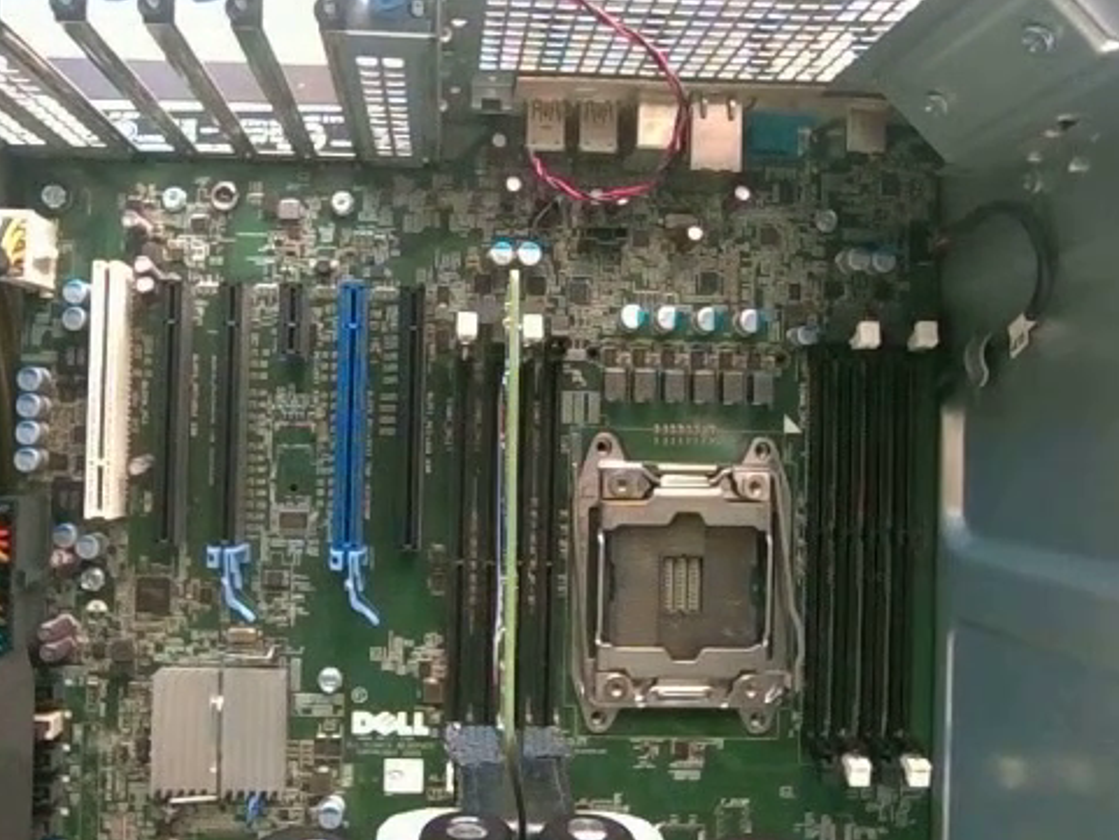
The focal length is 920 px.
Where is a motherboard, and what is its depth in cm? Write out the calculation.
Location: (382, 415)
Edges: (59, 518), (931, 506)
Apparent size = sqrt((931 - 59)^2 + (518 - 506)^2) = 872 px
Physical size ≈ 30.4 cm
Depth = focal length * physical size / apparent size = 920 * 30.4 / 872 = 32.1 cm
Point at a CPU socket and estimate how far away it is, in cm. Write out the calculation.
Location: (682, 545)
Edges: (687, 466), (687, 708)
Apparent size = 708 - 466 = 242 px
Physical size ≈ 8.3 cm
Depth = focal length * physical size / apparent size = 920 * 8.3 / 242 = 31.6 cm
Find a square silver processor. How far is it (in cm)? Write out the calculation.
Location: (217, 717)
Edges: (152, 731), (287, 731)
Apparent size = 287 - 152 = 135 px
Physical size ≈ 4.5 cm
Depth = focal length * physical size / apparent size = 920 * 4.5 / 135 = 30.7 cm
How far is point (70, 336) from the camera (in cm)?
31.5
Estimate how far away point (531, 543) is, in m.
0.32
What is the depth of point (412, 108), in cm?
26.1
